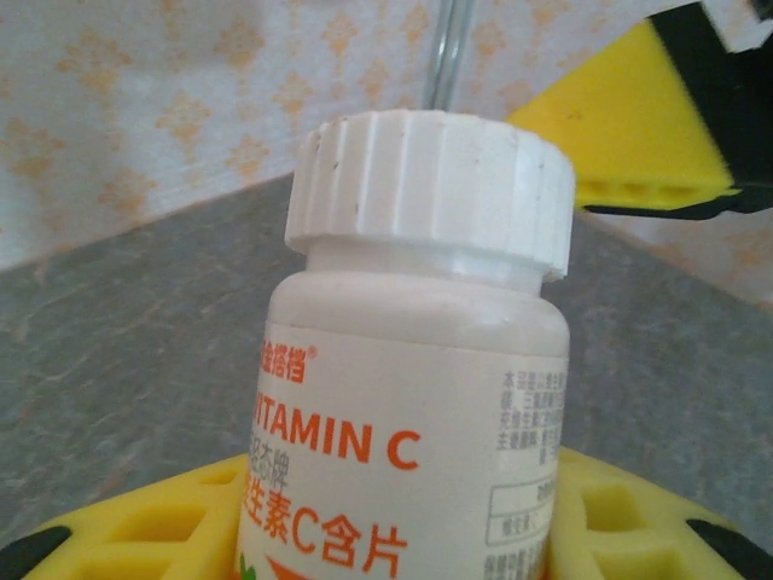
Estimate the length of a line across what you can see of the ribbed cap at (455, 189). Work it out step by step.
Real size ≈ 4.0 cm
Opposite edges: (295, 173), (573, 202)
Apparent size = √((573 - 295)² + (202 - 173)²) = 280 px
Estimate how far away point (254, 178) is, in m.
0.59
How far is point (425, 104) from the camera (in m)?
0.77
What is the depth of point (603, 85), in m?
0.14
